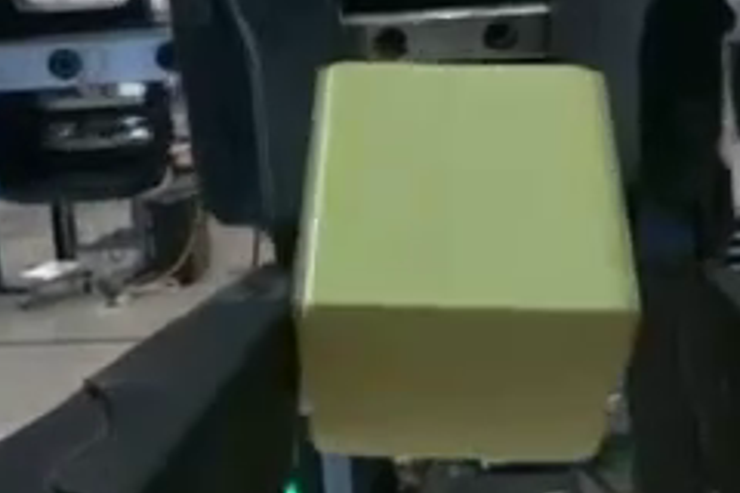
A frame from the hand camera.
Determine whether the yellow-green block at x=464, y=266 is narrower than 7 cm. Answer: yes
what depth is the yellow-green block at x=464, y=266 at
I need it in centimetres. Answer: 10.6 cm
